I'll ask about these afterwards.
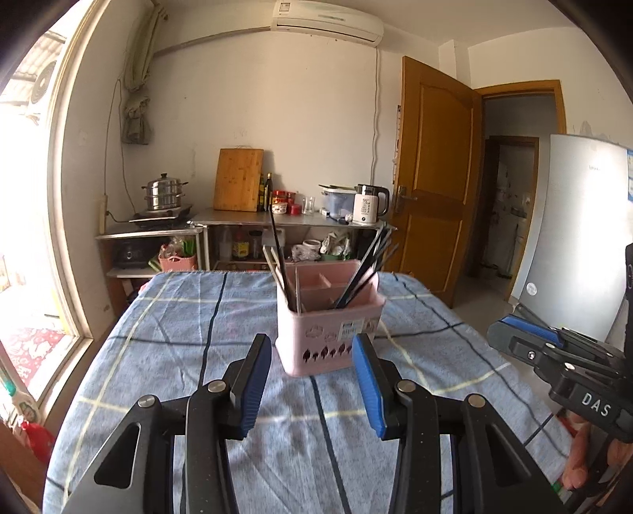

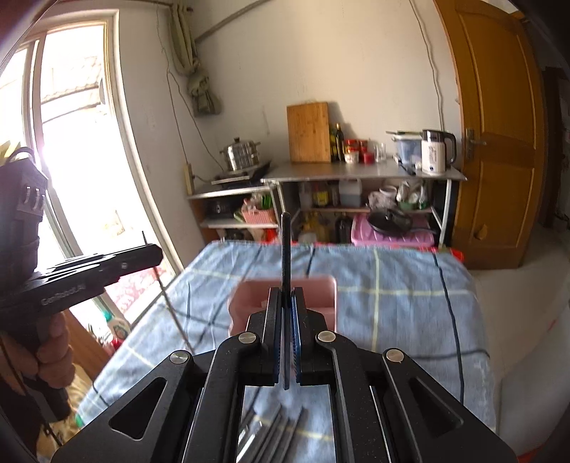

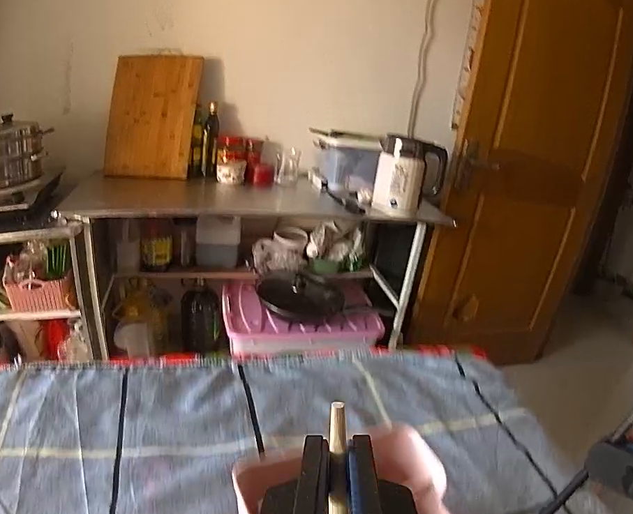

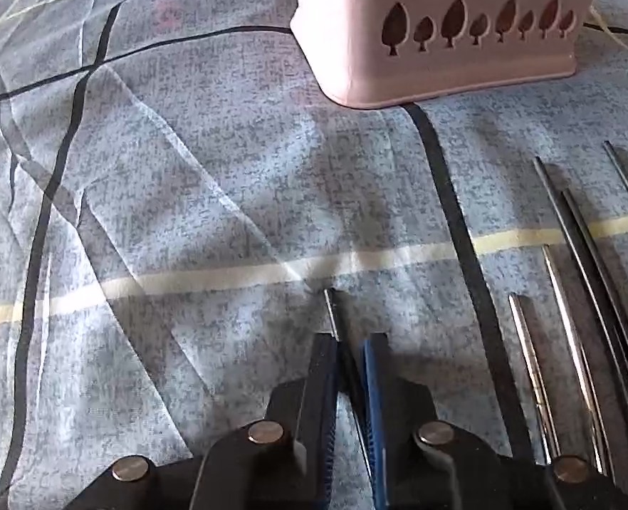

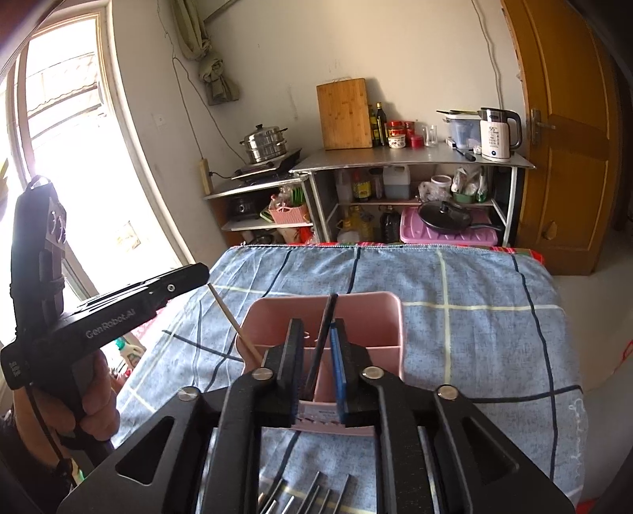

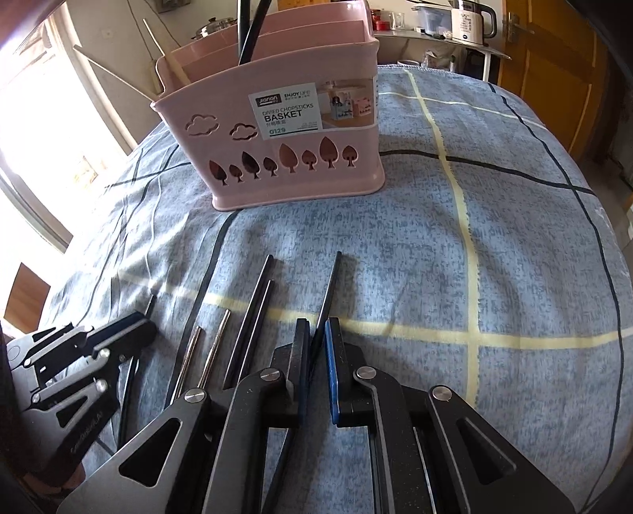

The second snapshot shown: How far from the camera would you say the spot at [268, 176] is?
around 135.1 cm

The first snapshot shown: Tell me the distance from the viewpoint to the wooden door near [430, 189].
around 145.7 cm

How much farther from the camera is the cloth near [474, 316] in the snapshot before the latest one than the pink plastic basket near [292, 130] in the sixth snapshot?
17.1 cm

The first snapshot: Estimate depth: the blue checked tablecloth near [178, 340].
around 37.0 cm

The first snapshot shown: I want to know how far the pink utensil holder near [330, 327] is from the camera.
around 32.8 cm

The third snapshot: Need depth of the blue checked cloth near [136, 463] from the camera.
around 39.3 cm

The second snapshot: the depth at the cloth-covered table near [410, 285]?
around 41.3 cm

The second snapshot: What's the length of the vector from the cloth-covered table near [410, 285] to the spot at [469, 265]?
around 131.2 cm

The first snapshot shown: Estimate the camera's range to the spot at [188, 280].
around 58.1 cm

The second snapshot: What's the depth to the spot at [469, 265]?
around 115.8 cm

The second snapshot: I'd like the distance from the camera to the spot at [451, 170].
around 91.8 cm

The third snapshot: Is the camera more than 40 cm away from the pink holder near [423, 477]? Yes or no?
no

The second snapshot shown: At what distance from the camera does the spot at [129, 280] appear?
around 188.5 cm

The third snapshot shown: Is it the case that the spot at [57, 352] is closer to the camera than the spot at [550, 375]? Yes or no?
yes

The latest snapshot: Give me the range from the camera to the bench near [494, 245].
around 12.6 cm

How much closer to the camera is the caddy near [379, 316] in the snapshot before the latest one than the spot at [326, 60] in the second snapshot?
90.1 cm

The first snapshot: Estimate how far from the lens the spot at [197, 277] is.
around 59.5 cm

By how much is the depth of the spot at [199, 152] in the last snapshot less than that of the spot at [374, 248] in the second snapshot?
39.7 cm

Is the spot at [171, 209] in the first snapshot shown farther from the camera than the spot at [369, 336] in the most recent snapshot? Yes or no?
yes

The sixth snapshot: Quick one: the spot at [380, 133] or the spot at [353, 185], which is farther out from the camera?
the spot at [380, 133]

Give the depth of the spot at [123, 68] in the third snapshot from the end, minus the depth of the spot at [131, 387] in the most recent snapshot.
8.6 cm

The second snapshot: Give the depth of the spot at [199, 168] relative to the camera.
around 159.9 cm

